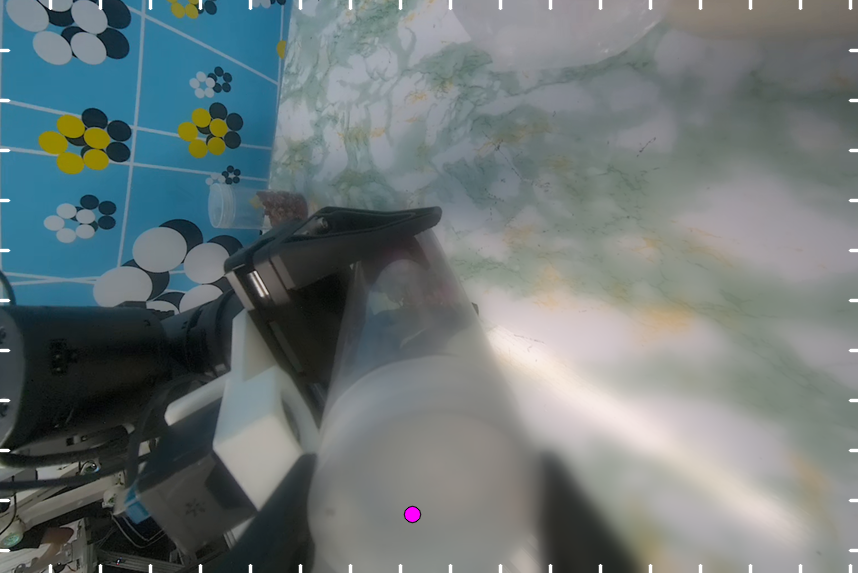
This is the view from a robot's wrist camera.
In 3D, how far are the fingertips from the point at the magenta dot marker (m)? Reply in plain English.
From the end effector fingertips to the point at the magenta dot marker it is 0.014 m.
